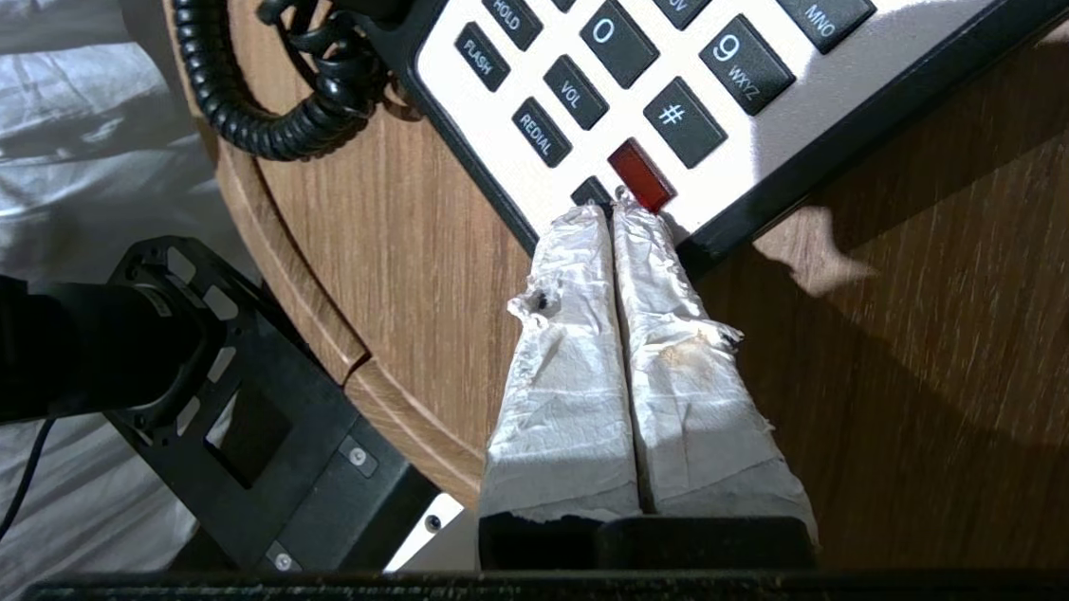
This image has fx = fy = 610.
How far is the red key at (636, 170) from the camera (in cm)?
12.4
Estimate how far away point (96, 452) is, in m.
0.634
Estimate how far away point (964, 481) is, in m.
0.143
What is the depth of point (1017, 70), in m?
0.121
